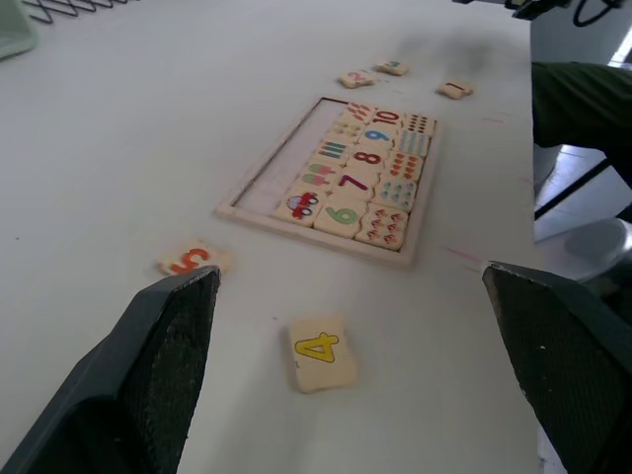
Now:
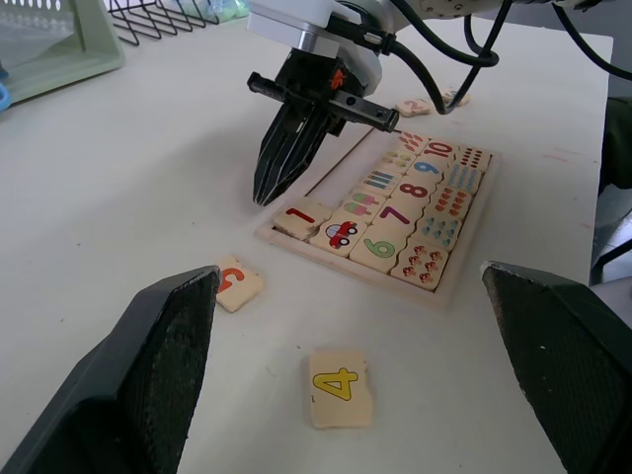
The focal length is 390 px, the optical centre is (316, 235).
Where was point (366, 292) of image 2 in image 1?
[335, 259]
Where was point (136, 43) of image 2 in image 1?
[50, 21]
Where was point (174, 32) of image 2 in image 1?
[92, 8]
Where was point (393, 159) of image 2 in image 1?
[344, 129]
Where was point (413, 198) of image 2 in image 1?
[368, 165]
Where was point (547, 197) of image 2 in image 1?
[490, 157]
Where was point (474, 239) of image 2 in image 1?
[429, 200]
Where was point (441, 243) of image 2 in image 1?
[400, 205]
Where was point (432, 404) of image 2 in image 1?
[410, 355]
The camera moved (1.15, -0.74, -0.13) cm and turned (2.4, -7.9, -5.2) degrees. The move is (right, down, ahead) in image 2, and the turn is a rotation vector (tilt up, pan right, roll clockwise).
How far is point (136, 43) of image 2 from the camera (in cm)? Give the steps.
Same point in image 1: (50, 21)
Lens distortion: small
Without the rotation = (50, 21) rotated by (-2.4, 7.9, 5.2) degrees = (144, 38)
Parallax in x = 144 - 136 = 8 px, too small to triangulate
Estimated depth ≈ 57.6 cm
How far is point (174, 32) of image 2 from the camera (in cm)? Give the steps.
Same point in image 1: (92, 8)
Lens distortion: small
Without the rotation = (92, 8) rotated by (-2.4, 7.9, 5.2) degrees = (181, 27)
Parallax in x = 181 - 174 = 7 px, too small to triangulate
Estimated depth ≈ 63.3 cm
